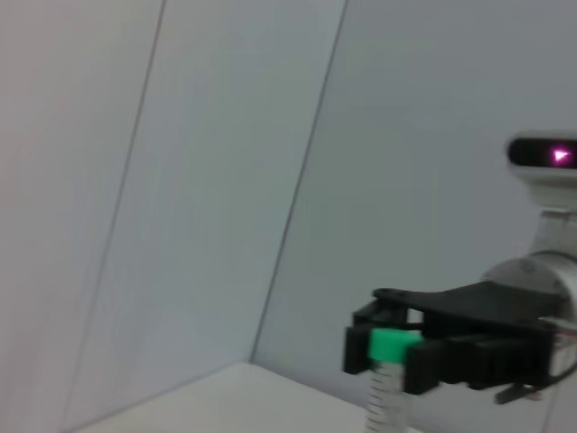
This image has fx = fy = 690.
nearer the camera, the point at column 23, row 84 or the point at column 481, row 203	the point at column 23, row 84
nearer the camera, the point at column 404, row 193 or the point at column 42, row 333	the point at column 42, row 333
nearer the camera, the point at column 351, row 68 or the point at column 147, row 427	the point at column 147, row 427
